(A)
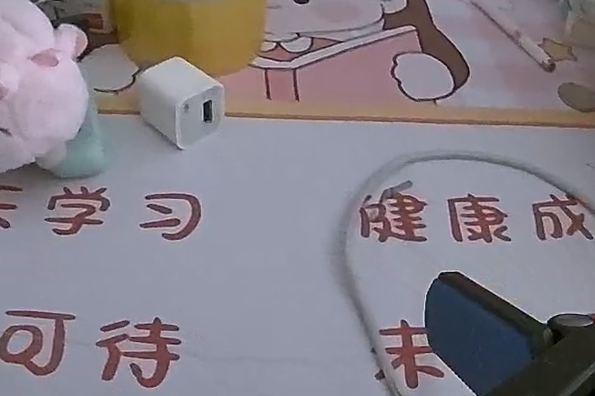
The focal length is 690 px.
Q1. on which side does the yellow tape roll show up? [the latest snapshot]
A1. Left.

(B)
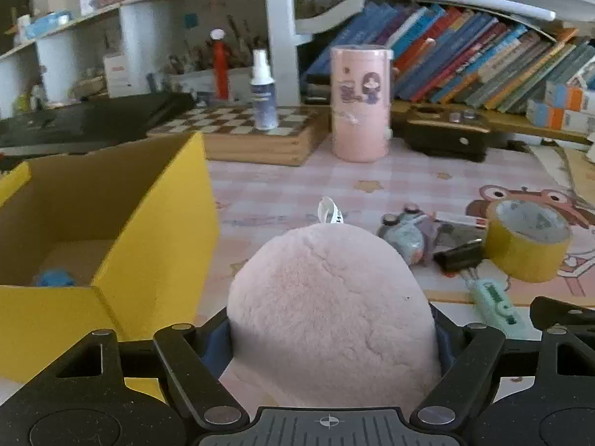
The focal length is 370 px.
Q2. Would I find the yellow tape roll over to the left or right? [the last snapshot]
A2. Right.

